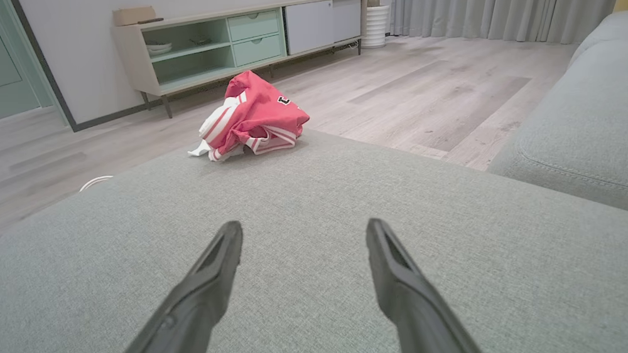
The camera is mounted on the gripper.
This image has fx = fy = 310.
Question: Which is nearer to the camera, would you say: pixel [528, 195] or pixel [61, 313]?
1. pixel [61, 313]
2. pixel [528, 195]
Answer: 1

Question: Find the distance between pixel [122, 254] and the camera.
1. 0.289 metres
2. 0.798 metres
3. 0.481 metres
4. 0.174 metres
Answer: 1

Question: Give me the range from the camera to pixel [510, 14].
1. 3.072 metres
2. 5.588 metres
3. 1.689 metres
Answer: 1

